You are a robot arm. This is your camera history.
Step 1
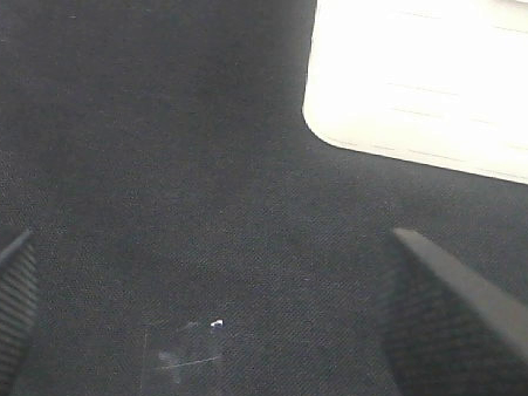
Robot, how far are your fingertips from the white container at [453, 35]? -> 26.7 cm
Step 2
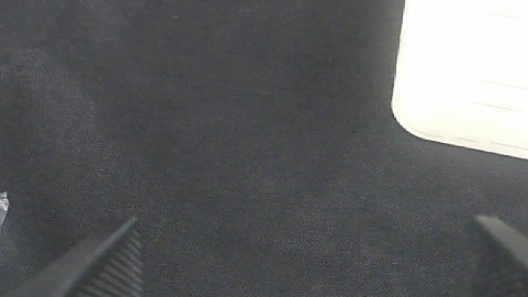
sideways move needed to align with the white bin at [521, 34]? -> 13.8 cm to the right
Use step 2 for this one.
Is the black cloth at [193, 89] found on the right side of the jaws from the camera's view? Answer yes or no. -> no
